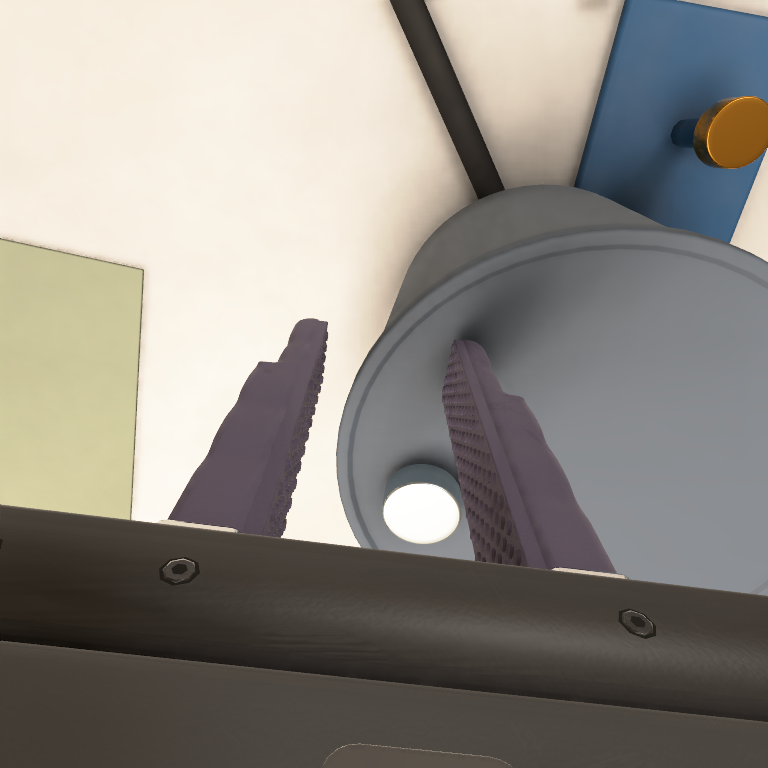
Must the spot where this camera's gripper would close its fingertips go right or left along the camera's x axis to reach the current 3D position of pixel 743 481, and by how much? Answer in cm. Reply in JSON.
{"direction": "right", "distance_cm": 14.1}

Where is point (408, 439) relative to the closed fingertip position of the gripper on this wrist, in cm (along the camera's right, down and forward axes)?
(0.9, 3.1, 2.2)

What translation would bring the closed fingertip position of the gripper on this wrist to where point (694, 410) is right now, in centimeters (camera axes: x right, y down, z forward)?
(11.5, 1.9, 0.3)

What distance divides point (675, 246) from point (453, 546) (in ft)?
0.494

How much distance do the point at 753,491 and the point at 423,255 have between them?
0.640ft

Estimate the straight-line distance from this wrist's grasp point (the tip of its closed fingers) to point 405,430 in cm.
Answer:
3.5

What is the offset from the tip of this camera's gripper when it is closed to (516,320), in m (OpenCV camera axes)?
(0.046, -0.014, -0.006)

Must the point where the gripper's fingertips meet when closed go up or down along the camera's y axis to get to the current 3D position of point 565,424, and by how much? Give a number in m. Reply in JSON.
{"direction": "down", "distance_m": 0.024}

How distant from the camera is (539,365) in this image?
0.686 ft

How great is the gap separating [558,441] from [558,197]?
0.135 m

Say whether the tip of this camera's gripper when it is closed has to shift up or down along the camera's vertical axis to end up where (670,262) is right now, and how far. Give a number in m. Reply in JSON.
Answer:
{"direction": "up", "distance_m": 0.032}

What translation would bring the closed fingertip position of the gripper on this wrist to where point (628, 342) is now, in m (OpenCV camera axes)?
(0.086, -0.006, -0.006)

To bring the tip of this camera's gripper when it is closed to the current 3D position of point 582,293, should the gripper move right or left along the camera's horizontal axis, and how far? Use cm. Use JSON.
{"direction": "right", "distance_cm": 6.8}

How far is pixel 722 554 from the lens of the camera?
0.786 feet

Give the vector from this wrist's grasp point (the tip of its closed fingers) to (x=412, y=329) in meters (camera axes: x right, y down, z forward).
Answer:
(0.010, -0.011, -0.001)

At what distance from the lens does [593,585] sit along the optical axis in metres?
0.078

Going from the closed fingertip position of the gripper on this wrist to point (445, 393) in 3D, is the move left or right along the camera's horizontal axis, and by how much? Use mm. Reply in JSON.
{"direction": "right", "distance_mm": 21}

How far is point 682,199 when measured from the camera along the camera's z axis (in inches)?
14.05

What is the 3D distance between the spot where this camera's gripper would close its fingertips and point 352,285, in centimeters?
19.3

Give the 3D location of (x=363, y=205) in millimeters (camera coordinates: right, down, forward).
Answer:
(-13, -117, 369)
